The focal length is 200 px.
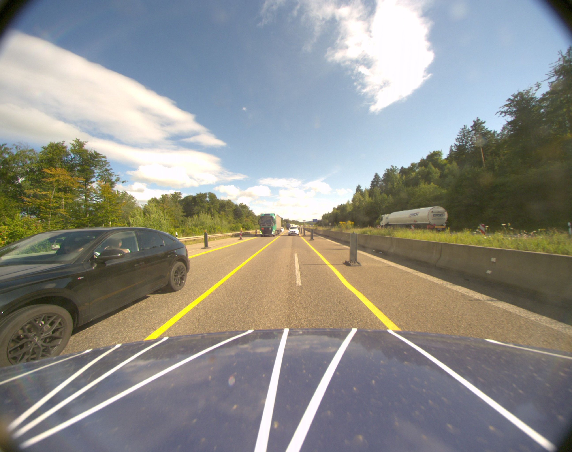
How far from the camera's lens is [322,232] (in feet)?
119

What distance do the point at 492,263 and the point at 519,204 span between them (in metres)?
30.6

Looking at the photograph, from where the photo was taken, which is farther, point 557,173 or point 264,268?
point 557,173

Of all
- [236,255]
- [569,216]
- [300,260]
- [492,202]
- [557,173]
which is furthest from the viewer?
[492,202]

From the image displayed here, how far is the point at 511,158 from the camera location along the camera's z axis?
49.6 meters

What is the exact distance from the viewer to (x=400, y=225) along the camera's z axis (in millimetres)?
30672

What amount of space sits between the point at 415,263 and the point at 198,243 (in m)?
20.4

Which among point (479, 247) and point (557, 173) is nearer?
point (479, 247)

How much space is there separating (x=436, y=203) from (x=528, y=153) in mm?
32708

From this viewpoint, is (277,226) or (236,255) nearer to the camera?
(236,255)

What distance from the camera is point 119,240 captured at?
3695 mm

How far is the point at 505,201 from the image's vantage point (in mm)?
25854

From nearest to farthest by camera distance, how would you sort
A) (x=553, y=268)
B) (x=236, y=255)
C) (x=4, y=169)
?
1. (x=553, y=268)
2. (x=236, y=255)
3. (x=4, y=169)

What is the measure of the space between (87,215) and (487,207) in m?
73.4

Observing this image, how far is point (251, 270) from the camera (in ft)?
25.2

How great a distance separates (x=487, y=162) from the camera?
61801 millimetres

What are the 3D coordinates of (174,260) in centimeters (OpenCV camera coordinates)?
(-268, 78, 479)

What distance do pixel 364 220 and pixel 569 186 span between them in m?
50.8

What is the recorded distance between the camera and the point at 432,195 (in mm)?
40295

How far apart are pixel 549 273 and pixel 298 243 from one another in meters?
15.7

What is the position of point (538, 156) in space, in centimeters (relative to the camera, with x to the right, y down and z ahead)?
(5555, -1589, 4445)

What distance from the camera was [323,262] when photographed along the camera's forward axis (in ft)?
29.5

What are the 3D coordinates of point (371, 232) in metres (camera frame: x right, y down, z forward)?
(6.36, 0.32, 15.13)
